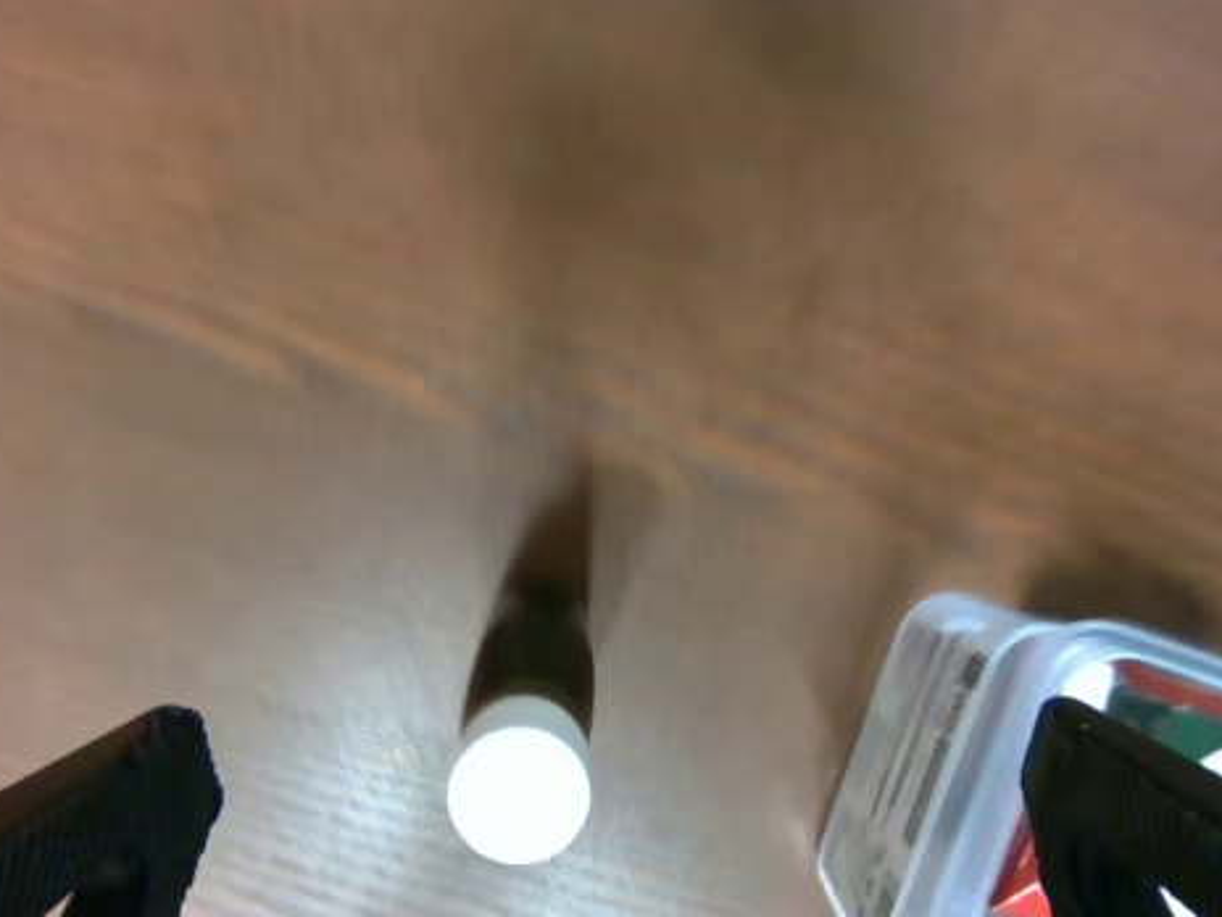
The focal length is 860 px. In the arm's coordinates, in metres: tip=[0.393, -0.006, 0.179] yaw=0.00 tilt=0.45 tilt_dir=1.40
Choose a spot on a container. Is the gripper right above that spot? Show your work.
Container: pixel (928, 815)
Spot straight below the gripper: (549, 538)
Offset right in the image ≈ 0.098 m
Offset up in the image ≈ -0.065 m
Image right, in the arm's axes = (cos(yaw), sin(yaw)) = (cos(0.00), sin(0.00)) = (1.000, 0.000)
Image up, in the arm's axes = (-sin(yaw), cos(yaw)) = (0.000, 1.000)
Move = offset right × image right + offset up × image up = 0.098 × (1.000, 0.000) + (-0.065) × (0.000, 1.000) = (0.098, -0.065) m
New position = tip + move = (0.393, -0.006) + (0.098, -0.065) = (0.491, -0.071) m
Length of the move = √(0.098² + (-0.065)²) = 0.118 m
Lined up (within 0.02 m)? 0.118 ≥ 0.02, so no
